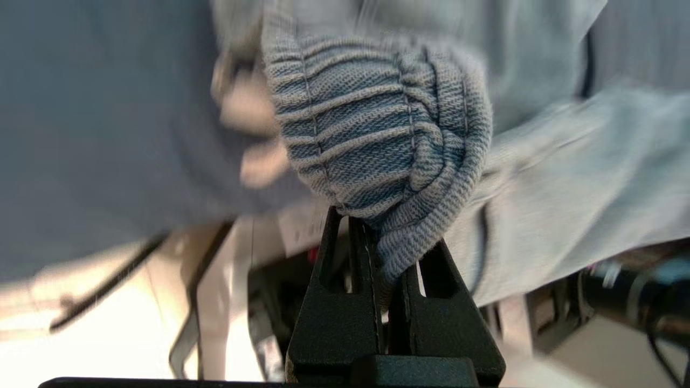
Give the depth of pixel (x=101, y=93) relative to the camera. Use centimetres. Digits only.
22

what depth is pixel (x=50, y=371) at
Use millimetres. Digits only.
698

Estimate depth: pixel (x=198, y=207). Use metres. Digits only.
0.28

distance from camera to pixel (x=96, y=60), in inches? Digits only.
8

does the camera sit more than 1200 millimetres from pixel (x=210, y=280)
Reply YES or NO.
NO

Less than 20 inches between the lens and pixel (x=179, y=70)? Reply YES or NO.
YES

